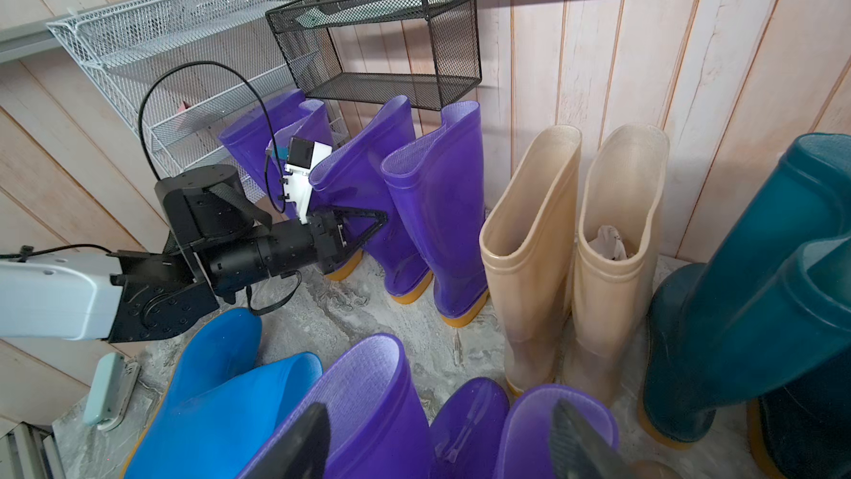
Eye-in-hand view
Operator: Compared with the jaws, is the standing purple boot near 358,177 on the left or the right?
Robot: Should be left.
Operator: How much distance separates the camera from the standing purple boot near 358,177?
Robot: Close to 37.9 centimetres.
